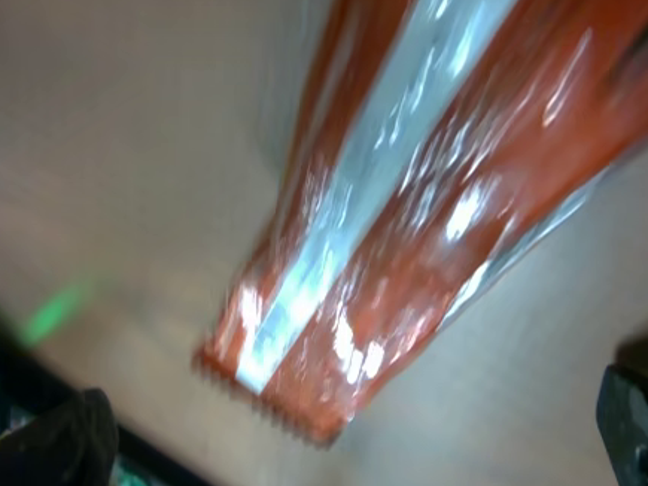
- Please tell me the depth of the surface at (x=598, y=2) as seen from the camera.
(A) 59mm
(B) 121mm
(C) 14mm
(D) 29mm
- (A)
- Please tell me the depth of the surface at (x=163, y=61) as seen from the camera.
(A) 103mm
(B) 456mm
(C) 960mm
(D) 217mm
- (A)
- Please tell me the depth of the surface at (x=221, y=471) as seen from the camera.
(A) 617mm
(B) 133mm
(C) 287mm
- (C)
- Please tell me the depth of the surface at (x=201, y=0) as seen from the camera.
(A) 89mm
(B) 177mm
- (A)
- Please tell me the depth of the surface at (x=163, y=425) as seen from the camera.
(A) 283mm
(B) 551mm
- (A)
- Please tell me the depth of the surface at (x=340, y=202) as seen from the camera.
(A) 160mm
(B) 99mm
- (B)
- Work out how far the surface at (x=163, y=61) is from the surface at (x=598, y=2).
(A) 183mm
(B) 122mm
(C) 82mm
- (C)
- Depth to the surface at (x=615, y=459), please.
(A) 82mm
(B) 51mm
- (A)
